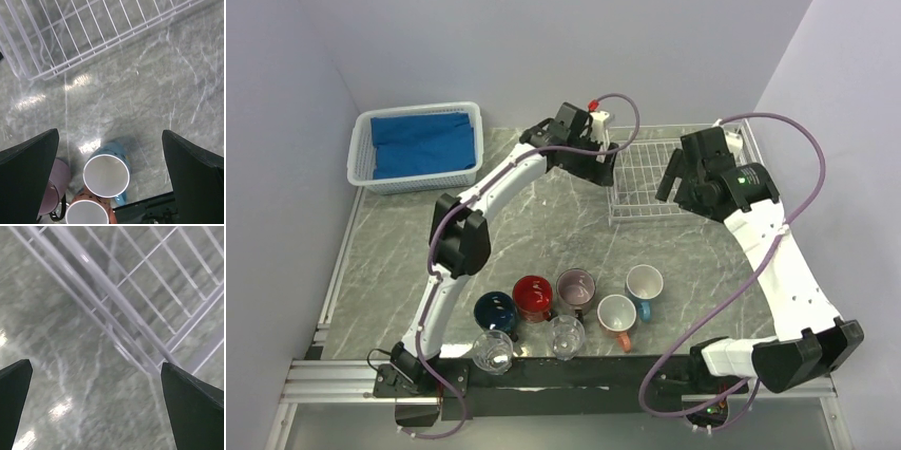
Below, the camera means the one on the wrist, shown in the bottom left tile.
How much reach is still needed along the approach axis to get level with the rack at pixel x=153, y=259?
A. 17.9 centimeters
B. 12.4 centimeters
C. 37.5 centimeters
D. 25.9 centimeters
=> A
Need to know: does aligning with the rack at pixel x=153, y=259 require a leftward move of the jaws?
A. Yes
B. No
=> B
